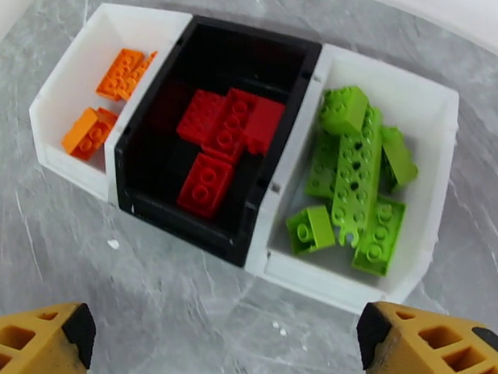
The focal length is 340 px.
Query: Which way would a fan aimed from the red lego at [209, 180] at the lime green lego at [311, 233] push the air, right or left as seen by the camera?
Result: right
Query: When handing tools across in bottom-to-top image order, which of the red lego at [209, 180] or the smaller orange brick at [128, 59] passes over first?
Result: the red lego
Query: Which way would you flick the lime green lego at [311, 233], left or right from the camera's view, to widen its gap to the smaller orange brick at [128, 59]?
Result: right
Query: In pixel coordinates where y counts downward from the top row, which of the smaller orange brick at [128, 59] or the red lego at [209, 180] has the smaller y value?
Result: the smaller orange brick
Query: To move the view from the red lego at [209, 180] over to the smaller orange brick at [128, 59], should the camera pan left or right?
Result: left
